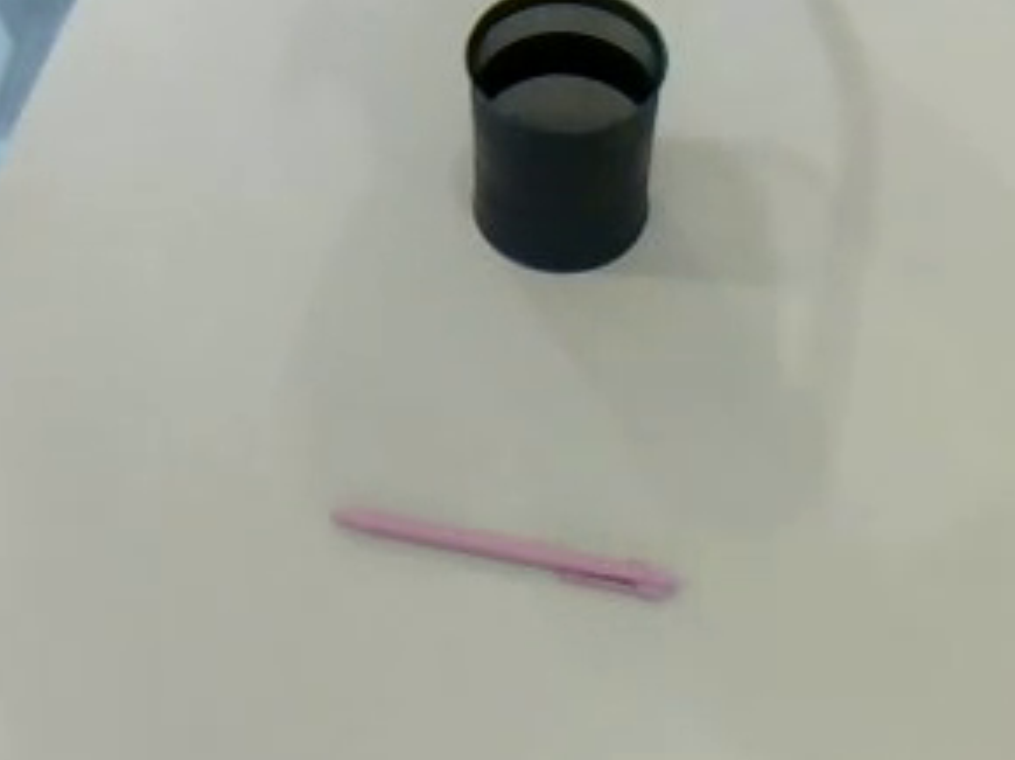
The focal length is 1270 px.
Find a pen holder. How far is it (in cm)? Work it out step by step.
Pixel: (568, 64)
Edge pixels: (477, 129), (652, 129)
Size in the image = 652 - 477 = 175 px
Actual size: about 7.1 cm
Distance from the camera = focal length * actual size / size in the image = 1270 * 7.1 / 175 = 51.5 cm
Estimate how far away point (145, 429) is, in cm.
55.2
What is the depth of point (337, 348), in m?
0.557
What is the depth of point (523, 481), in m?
0.527
